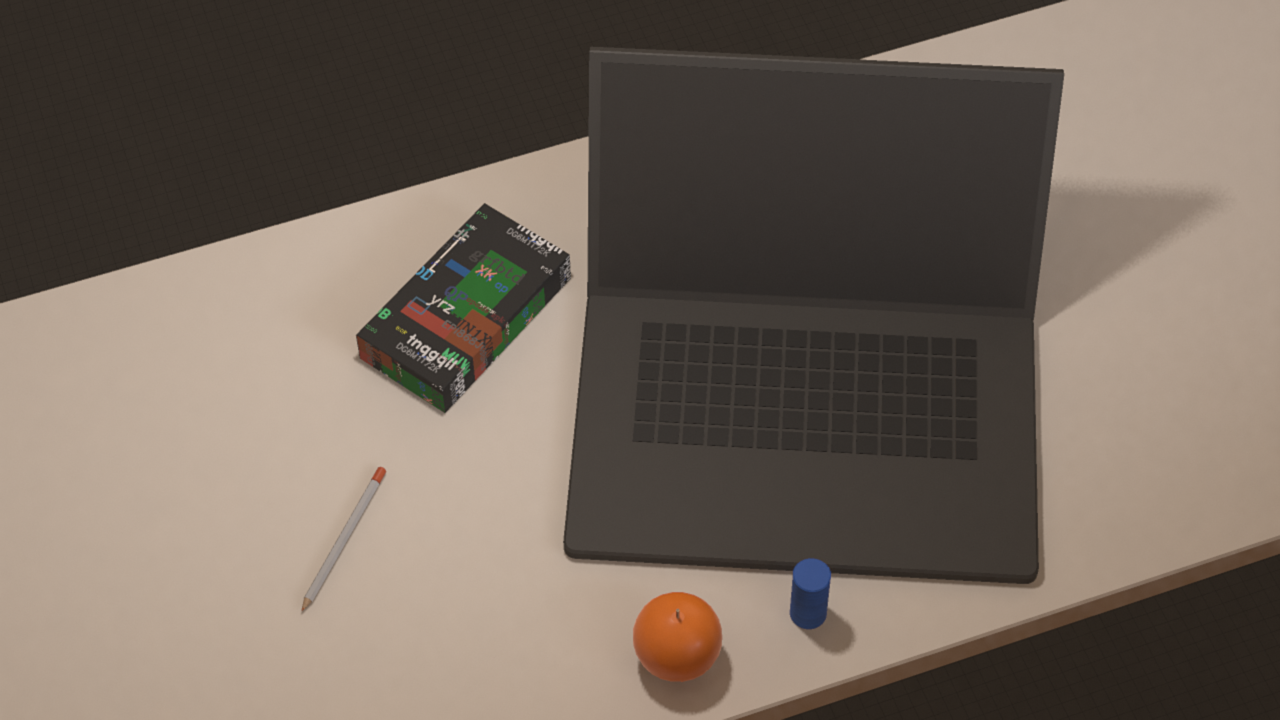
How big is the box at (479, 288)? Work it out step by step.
Real size ≈ 16.6 cm
Endpoints: (394, 380), (533, 232)
Apparent size = √((533 − 394)² + (380 − 232)²) = 203 px
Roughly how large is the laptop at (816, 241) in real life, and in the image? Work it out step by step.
Real size ≈ 37.6 cm
Endpoints: (800, 561), (826, 58)
Apparent size = √((826 − 800)² + (561 − 58)²) = 504 px
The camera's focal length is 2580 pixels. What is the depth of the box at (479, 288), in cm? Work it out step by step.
Depth = focal length × real size ÷ apparent size = 2580 × 16.6 ÷ 203 = 211.0 cm
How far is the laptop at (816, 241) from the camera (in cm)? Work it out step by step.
Depth = focal length × real size ÷ apparent size = 2580 × 37.6 ÷ 504 = 192.5 cm
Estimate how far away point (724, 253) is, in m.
2.022
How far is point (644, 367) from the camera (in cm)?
201.3
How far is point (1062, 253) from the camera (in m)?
2.087
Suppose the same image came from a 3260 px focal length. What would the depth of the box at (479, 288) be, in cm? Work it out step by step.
Depth = focal length × real size ÷ apparent size = 3260 × 16.6 ÷ 203 = 266.6 cm
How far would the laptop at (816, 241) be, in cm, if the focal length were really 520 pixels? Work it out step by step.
Depth = focal length × real size ÷ apparent size = 520 × 37.6 ÷ 504 = 38.8 cm
